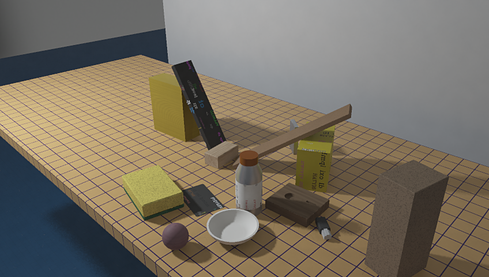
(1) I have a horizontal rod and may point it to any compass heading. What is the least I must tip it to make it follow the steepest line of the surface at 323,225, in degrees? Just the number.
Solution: 2
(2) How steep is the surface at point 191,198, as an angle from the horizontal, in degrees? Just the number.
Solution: 0
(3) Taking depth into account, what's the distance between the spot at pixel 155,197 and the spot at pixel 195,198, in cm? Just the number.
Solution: 7.7
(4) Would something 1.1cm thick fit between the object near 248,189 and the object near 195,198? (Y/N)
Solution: Y.
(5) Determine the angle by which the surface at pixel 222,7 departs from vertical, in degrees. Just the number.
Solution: 0
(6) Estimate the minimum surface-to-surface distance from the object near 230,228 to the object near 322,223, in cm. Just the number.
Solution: 9.5
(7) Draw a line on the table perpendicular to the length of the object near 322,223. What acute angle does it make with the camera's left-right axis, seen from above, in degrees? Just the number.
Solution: 6
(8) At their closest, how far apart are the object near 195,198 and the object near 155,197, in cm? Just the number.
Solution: 0.5
